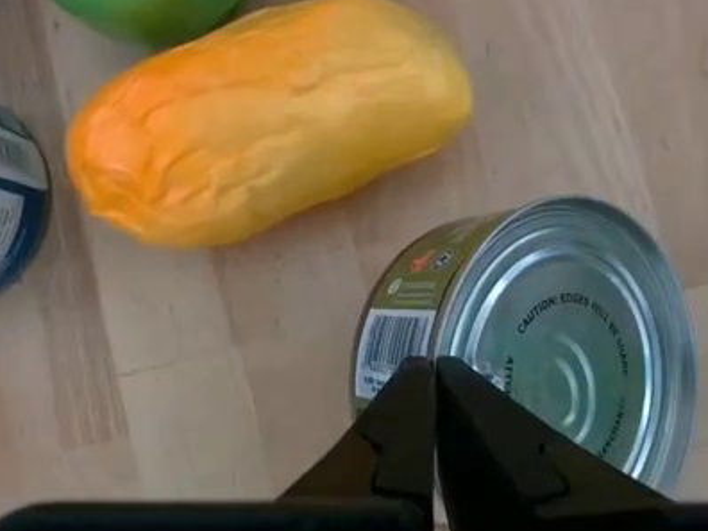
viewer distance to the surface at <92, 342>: 8.2 in
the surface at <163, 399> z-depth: 7.9 in
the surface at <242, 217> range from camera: 6.2 in
